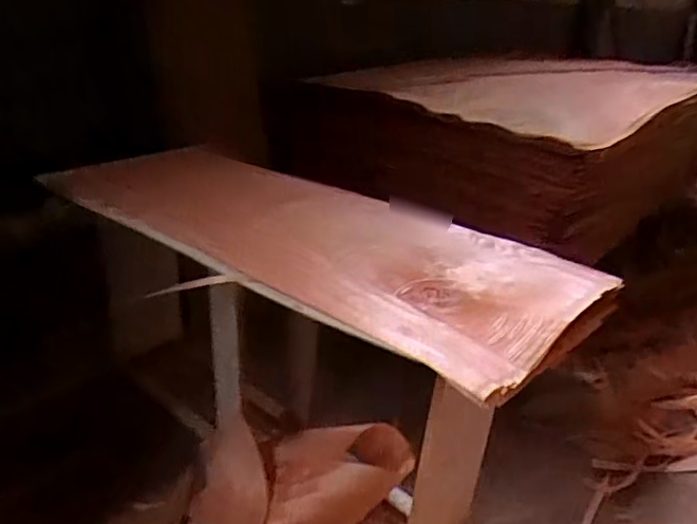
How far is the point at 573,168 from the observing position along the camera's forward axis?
1.687 meters

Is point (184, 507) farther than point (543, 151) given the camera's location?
No

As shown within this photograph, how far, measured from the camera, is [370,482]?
4.222 ft

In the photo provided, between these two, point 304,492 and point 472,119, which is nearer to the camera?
point 304,492

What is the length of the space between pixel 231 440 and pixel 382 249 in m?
0.542

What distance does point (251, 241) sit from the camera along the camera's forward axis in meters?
1.064

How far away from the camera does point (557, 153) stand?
165.2cm

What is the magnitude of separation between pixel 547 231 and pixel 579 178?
18.1cm

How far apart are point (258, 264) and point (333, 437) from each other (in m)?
0.584

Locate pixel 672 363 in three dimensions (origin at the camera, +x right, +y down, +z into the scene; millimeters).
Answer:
(1113, 350, 2039)

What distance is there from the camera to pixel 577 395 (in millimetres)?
1782

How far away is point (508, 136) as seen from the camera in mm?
1745

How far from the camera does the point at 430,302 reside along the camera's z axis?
903mm

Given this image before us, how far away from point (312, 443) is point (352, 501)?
0.176m

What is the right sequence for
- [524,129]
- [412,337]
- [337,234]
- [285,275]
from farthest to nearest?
[524,129]
[337,234]
[285,275]
[412,337]

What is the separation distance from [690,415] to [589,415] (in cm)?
32.9

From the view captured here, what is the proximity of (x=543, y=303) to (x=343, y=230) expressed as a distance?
0.396m

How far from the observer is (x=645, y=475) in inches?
60.26

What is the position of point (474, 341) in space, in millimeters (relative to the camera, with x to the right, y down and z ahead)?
(176, 111, 826)

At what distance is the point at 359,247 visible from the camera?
1045 mm

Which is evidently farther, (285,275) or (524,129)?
(524,129)

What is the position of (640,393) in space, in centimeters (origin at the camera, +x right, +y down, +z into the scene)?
(90.4, 40.7, 183.6)

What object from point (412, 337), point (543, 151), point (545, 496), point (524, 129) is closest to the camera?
point (412, 337)
